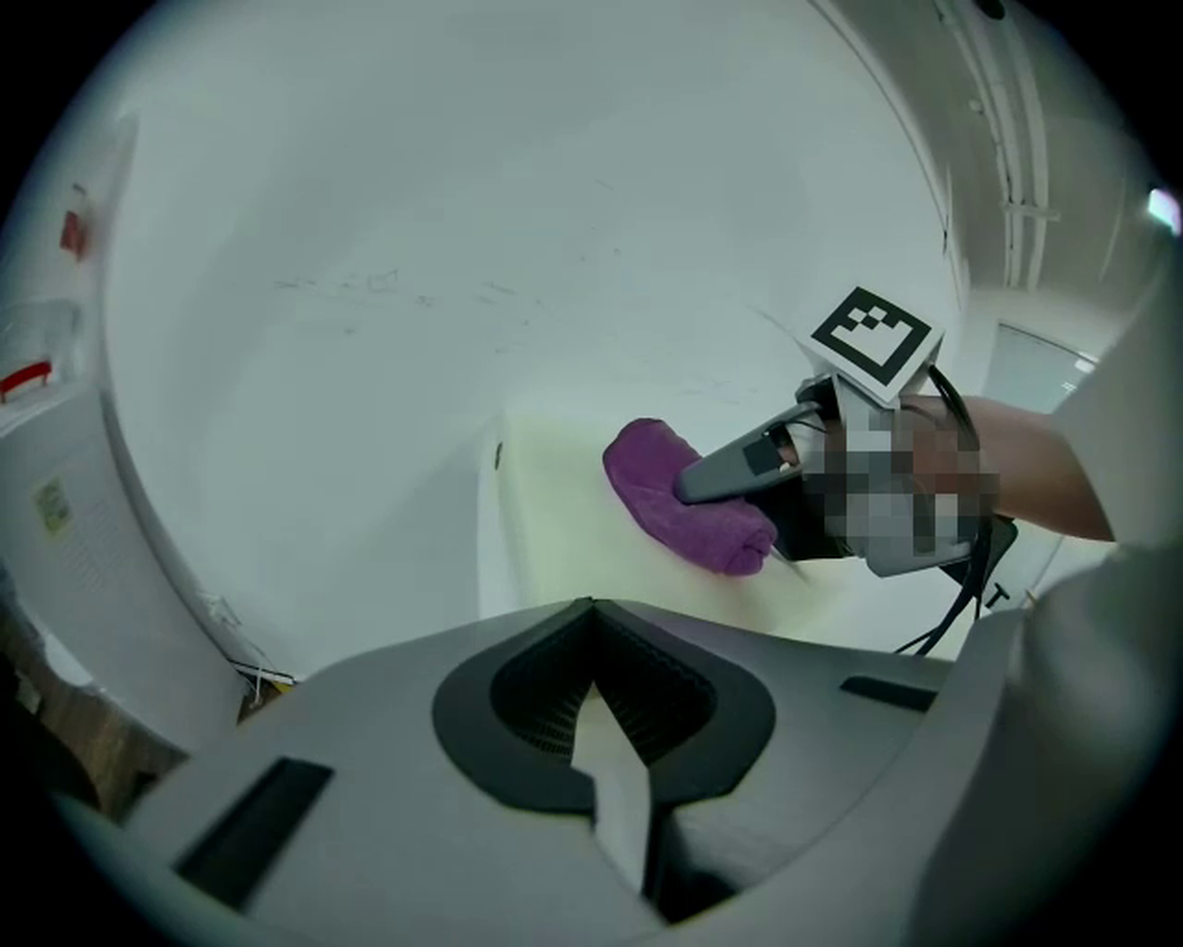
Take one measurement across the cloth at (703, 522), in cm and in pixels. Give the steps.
True span ≈ 14.3 cm
Endpoints: (616, 441), (757, 572)
Span in the image = √((757 − 616)² + (572 − 441)²) = 192 px
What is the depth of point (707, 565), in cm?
17.1
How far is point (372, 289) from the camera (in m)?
0.227
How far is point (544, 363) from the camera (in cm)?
33.6
